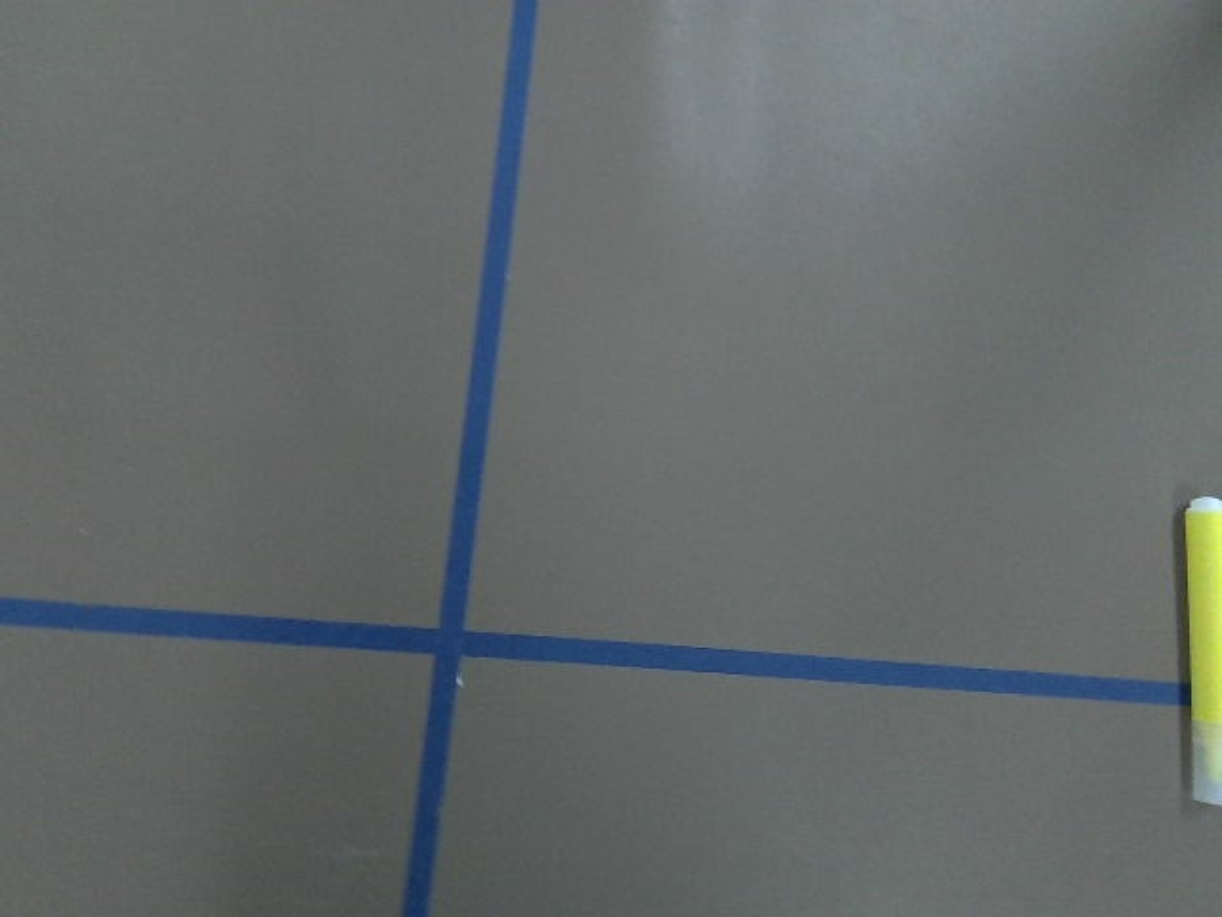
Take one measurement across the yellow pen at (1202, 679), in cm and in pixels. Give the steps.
Physical size ~ 13.9 cm
Edge pixels: (1202, 497), (1202, 803)
Size in the image = 803 - 497 = 306 px
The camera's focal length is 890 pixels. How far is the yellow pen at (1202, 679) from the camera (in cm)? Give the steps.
Distance from the camera = focal length * physical size / size in the image = 890 * 13.9 / 306 = 40.4 cm
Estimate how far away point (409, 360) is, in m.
0.358
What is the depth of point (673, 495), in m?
0.372
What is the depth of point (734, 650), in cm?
37.1
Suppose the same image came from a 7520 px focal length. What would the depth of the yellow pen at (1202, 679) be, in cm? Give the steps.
Distance from the camera = focal length * physical size / size in the image = 7520 * 13.9 / 306 = 341.6 cm
